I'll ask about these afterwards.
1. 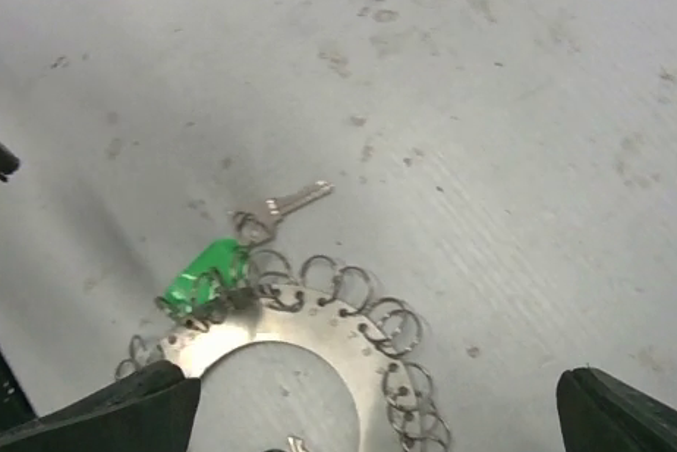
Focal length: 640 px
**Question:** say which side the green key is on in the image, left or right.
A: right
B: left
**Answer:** B

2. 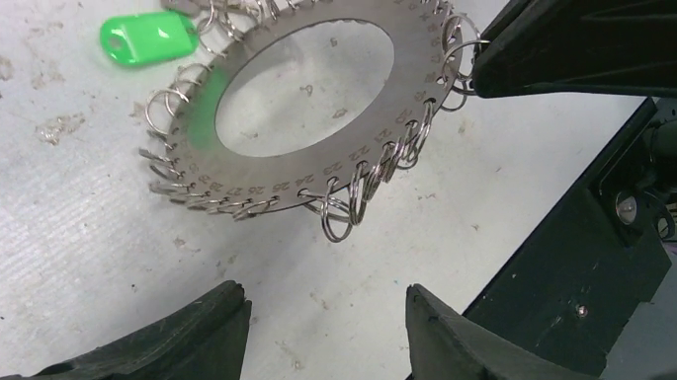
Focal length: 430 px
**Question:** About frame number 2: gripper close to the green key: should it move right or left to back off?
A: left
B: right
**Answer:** B

